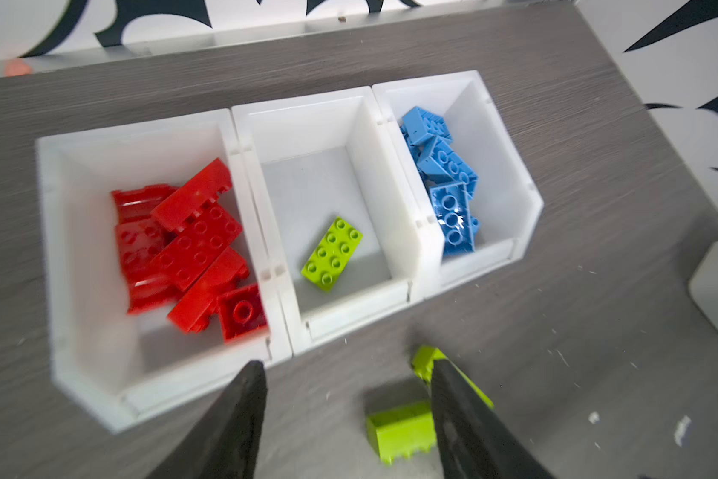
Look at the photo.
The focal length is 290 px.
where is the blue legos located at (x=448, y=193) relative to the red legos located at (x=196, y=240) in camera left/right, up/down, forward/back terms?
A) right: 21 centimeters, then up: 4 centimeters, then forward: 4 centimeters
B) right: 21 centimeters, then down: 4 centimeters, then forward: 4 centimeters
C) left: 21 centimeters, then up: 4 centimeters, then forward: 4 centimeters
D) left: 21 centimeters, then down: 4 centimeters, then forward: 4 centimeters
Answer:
A
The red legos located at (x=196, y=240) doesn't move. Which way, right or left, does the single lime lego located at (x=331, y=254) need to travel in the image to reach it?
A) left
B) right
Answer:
A
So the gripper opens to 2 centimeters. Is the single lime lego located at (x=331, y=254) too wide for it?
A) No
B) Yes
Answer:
B
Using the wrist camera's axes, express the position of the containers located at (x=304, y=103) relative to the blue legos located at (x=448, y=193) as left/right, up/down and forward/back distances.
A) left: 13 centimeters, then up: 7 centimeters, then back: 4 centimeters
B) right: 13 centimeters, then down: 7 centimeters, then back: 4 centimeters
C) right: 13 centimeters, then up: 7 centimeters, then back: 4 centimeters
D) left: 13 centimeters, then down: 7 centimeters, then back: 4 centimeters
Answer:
A
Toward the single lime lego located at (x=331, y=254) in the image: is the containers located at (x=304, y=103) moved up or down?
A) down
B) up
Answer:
A
